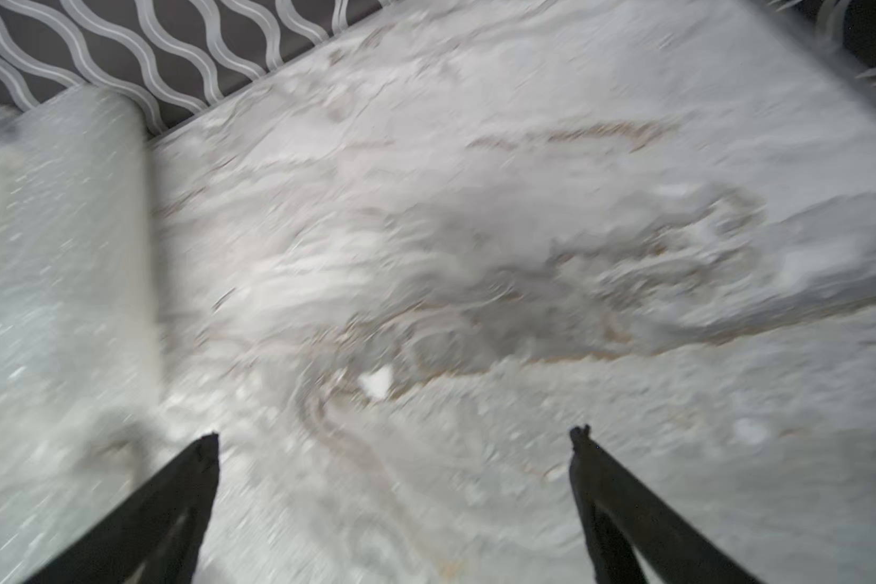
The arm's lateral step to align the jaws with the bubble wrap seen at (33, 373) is 21.1cm left.
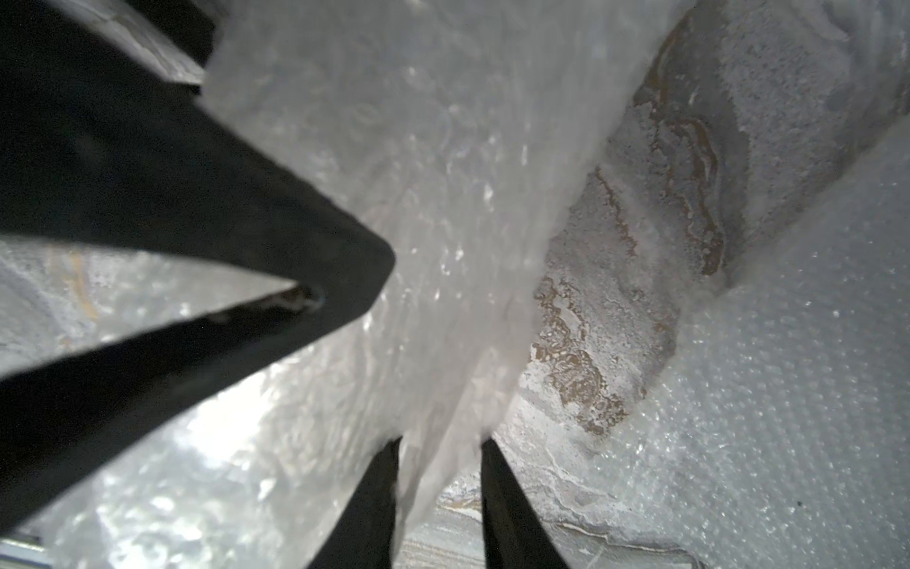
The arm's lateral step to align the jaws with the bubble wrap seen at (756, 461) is 20.8cm right.
